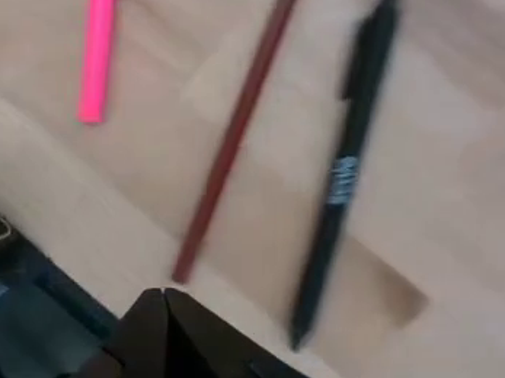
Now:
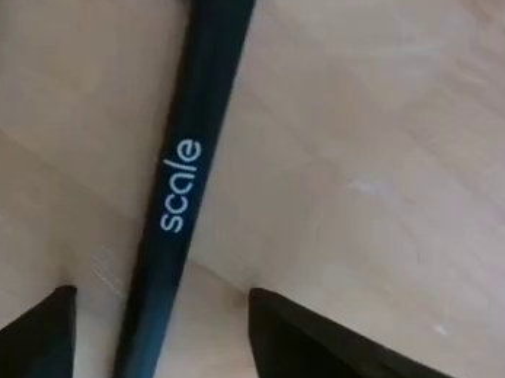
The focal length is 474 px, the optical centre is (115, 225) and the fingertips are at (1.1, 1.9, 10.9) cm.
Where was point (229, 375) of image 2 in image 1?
[376, 313]
